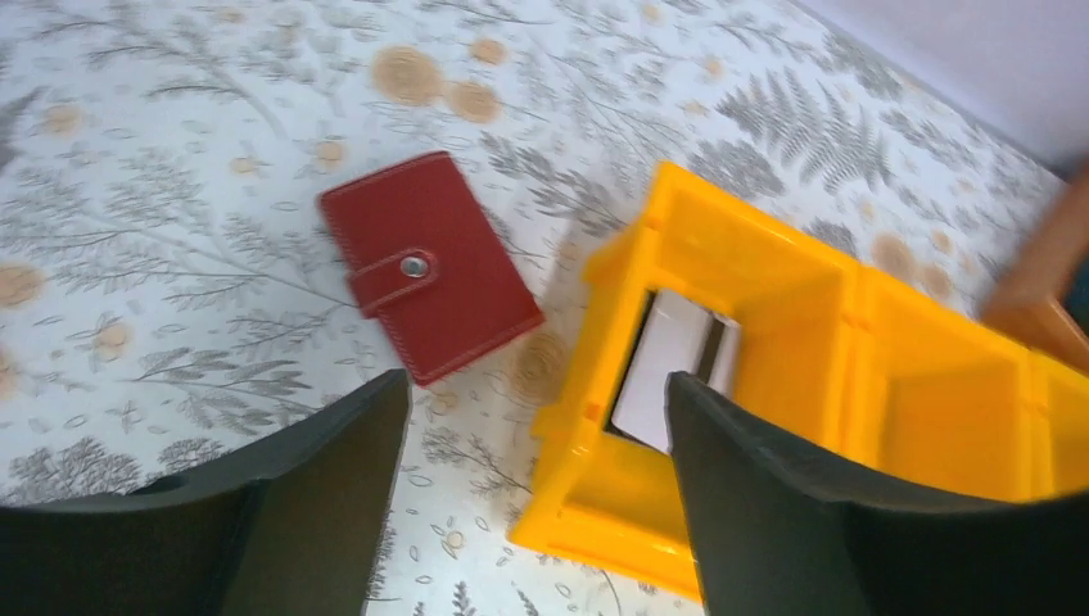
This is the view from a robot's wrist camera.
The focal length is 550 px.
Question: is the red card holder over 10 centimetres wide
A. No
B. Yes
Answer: A. No

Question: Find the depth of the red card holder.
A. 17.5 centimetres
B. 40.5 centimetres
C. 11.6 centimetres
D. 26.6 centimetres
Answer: D. 26.6 centimetres

